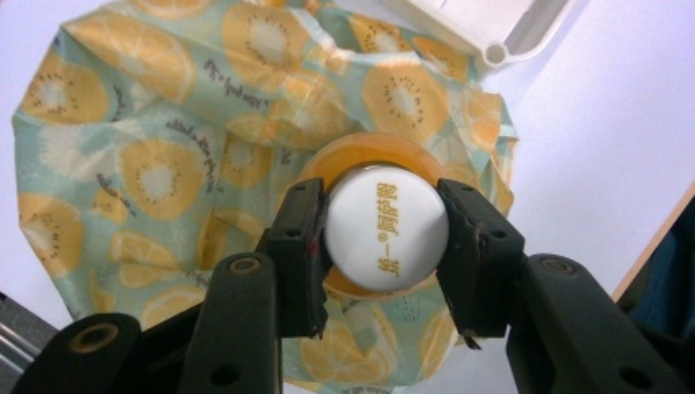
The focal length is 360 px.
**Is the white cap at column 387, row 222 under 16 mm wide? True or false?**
False

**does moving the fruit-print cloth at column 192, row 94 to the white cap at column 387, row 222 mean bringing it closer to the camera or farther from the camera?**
Closer

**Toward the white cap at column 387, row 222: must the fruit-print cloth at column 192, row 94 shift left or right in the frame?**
Right

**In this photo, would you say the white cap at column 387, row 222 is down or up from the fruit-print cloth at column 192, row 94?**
Down

